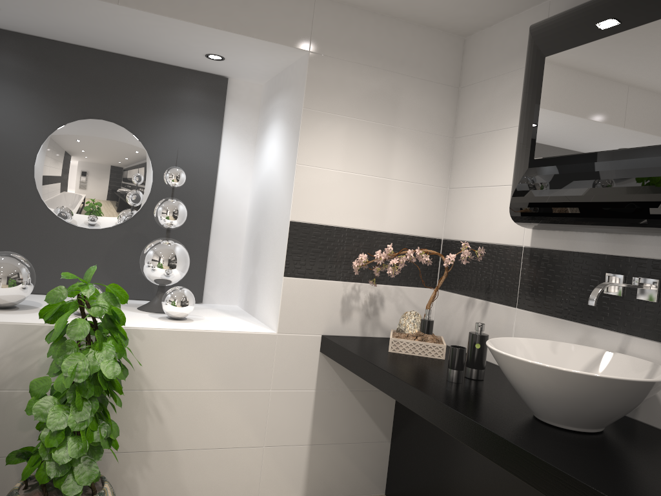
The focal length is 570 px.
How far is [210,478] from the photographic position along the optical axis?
107 inches

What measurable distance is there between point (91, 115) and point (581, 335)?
2727 millimetres

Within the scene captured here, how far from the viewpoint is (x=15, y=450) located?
2.19 m

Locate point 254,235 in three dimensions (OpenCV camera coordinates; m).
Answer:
(-0.46, 0.04, 3.41)

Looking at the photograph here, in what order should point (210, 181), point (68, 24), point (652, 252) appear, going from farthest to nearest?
point (210, 181), point (68, 24), point (652, 252)

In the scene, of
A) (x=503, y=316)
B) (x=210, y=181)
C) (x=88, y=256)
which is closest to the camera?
(x=503, y=316)

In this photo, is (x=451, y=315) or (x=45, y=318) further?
(x=451, y=315)

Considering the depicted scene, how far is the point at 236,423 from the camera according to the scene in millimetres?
2755

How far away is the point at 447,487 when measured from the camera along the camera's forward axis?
8.51 feet

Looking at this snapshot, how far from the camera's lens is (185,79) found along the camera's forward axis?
340cm

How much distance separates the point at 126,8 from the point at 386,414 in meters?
2.37

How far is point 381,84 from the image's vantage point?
299cm

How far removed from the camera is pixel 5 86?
305 centimetres

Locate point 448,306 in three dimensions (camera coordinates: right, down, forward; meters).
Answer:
(0.63, 0.41, 3.05)

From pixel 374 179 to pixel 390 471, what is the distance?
1558 millimetres

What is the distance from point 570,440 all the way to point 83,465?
174 centimetres

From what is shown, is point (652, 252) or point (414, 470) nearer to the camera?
point (652, 252)

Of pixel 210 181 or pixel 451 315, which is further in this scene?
pixel 210 181

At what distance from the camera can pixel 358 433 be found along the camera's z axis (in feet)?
9.87

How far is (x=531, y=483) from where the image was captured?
1.50m

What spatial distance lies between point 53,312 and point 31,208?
111 cm

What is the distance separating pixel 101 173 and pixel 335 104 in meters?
1.38

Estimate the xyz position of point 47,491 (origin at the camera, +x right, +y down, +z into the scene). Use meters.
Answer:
(-1.07, 0.99, 2.17)
